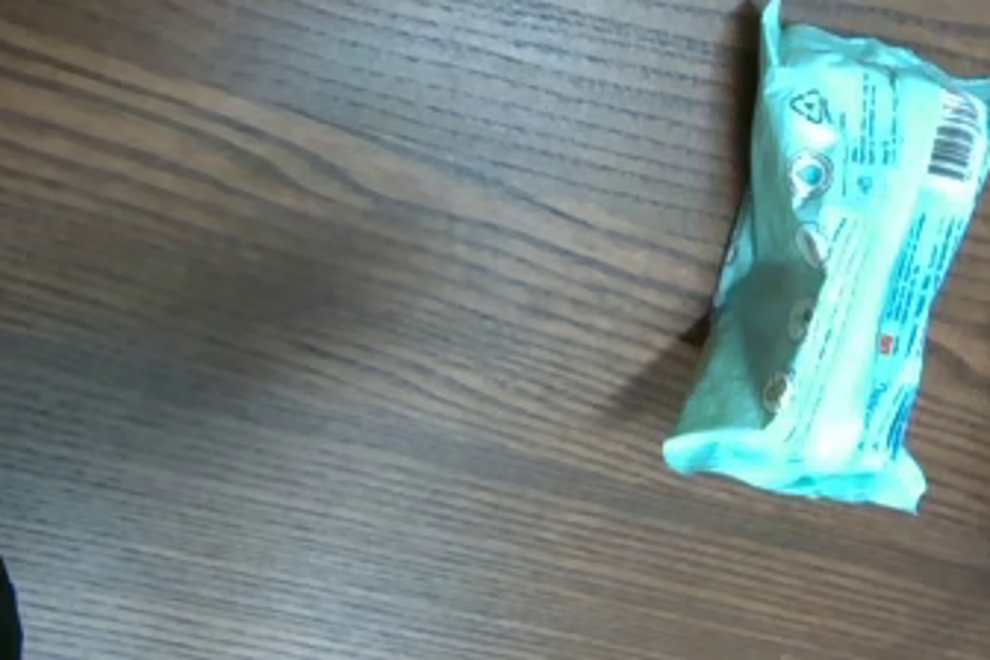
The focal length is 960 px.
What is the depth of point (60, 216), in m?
0.228
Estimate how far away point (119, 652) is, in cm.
25.5
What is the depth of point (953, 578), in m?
0.316
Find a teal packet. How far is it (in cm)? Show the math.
Position in the image: (882, 131)
Edges: (791, 493), (891, 48)
Size in the image = √((891 − 791)² + (493 − 48)²) = 456 px
Physical size ≈ 12.3 cm
Depth = focal length × physical size / size in the image = 960 × 12.3 / 456 = 25.9 cm
